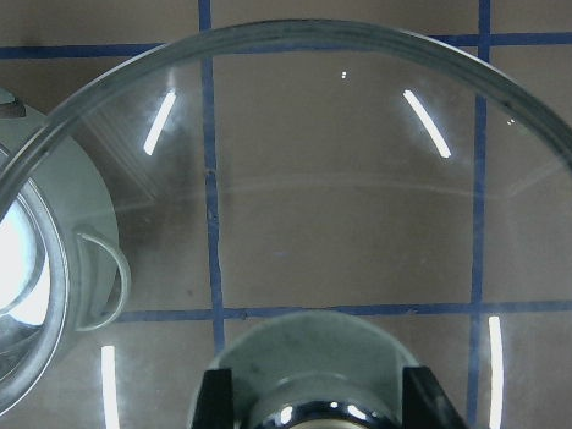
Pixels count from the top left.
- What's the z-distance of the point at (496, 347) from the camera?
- 53.4 centimetres from the camera.
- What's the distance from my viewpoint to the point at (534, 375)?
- Estimated at 54.0 centimetres.
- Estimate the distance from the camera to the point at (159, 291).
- Estimated at 51.9 centimetres.
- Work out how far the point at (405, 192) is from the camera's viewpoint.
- The depth is 50.4 centimetres.
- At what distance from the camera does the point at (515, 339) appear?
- Roughly 53.3 centimetres.
